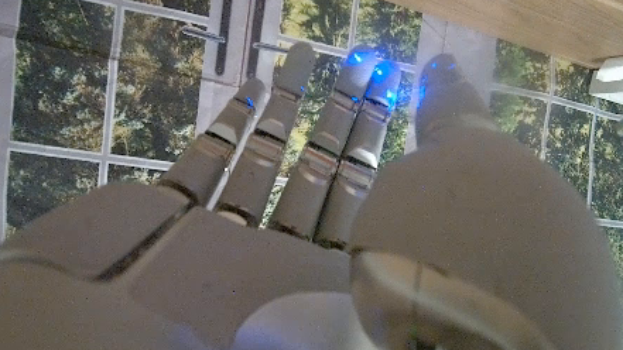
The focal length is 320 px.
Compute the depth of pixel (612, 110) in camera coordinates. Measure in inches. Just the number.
24.1
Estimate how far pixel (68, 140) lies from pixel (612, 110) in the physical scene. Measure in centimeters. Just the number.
93.3
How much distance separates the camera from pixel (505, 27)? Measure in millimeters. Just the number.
498
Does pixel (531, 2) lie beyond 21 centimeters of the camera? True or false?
true
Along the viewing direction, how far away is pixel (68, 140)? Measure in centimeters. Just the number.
42.4
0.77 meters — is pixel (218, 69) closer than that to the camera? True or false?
true
